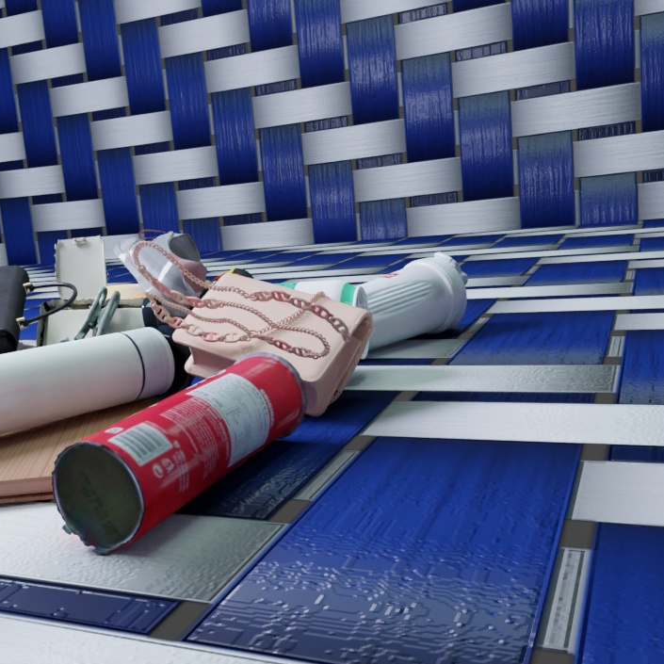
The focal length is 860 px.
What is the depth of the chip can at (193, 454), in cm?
59.6
